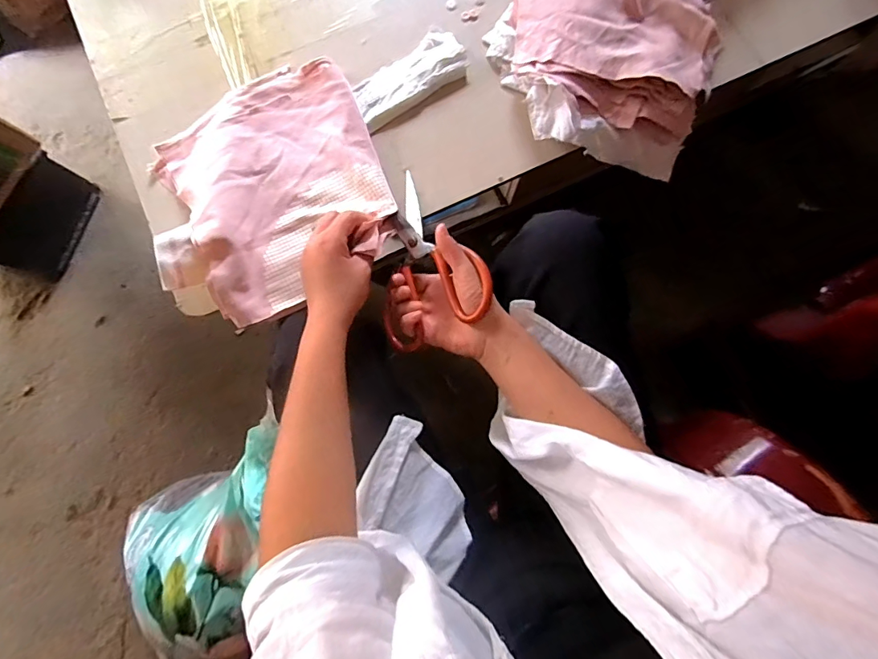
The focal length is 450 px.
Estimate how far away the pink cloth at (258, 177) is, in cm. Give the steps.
Edge pixels: (154, 249), (379, 159)
Physical size: about 27.6 cm
Size in pixels = sqrt((379 - 154)^2 + (249 - 159)^2) = 242 px
Depth = focal length * physical size / size in pixels = 450 * 27.6 / 242 = 51.3 cm
